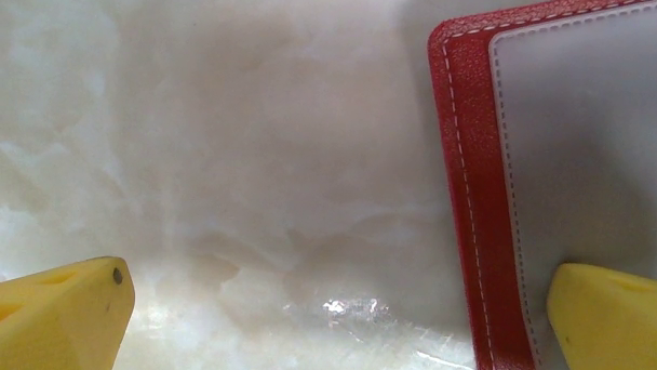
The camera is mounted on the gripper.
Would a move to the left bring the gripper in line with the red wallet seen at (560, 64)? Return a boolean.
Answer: false
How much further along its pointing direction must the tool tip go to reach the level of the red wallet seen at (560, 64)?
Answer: 0.6 in
